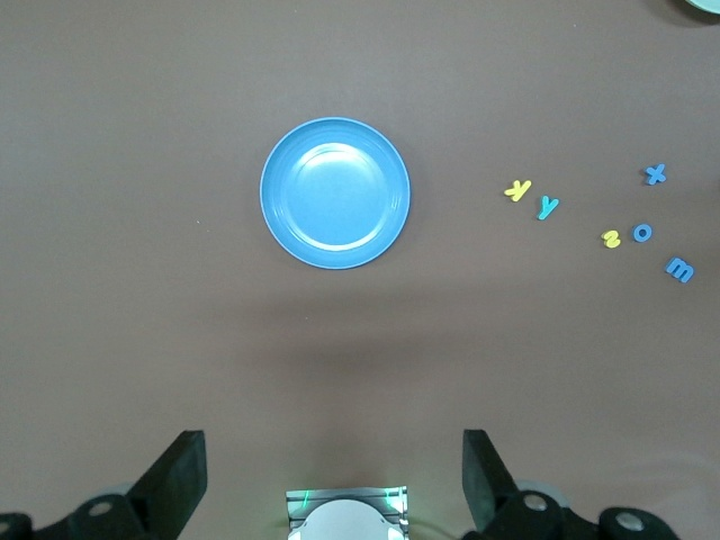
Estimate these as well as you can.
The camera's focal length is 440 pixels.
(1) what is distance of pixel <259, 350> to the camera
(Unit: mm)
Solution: Roughly 644 mm.
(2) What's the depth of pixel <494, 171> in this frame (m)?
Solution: Estimated at 0.592 m.
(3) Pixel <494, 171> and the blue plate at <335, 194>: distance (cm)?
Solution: Around 21.8 cm.
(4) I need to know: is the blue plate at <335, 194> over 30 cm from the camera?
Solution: Yes
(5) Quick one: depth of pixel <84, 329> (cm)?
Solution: Roughly 63.5 cm from the viewpoint.
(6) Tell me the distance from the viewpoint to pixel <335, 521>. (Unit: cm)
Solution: That's 66.5 cm.
